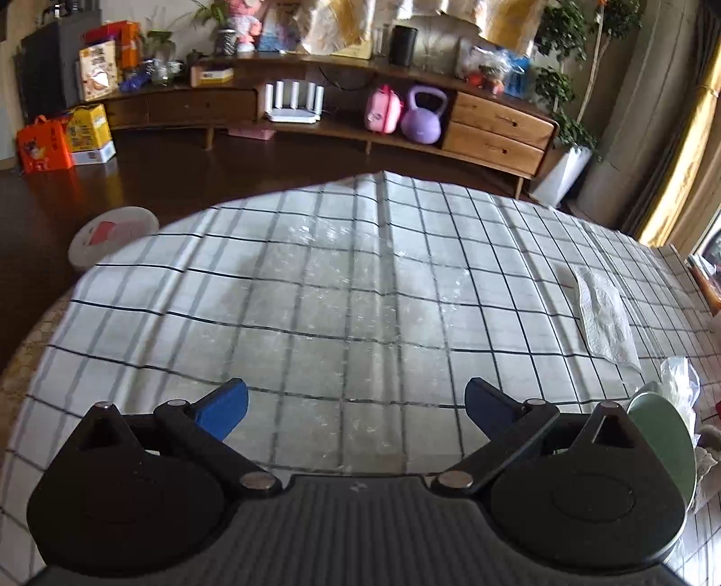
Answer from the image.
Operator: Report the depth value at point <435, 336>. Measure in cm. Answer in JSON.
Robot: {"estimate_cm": 24.5}
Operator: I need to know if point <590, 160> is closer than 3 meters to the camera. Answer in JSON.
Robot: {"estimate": true}
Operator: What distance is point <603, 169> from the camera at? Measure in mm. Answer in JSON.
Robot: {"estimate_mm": 1322}
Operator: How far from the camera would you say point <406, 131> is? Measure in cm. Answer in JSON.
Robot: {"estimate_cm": 134.3}
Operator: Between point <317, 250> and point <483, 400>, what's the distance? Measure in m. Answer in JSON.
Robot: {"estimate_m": 0.206}
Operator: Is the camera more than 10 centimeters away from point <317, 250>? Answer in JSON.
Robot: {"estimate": true}
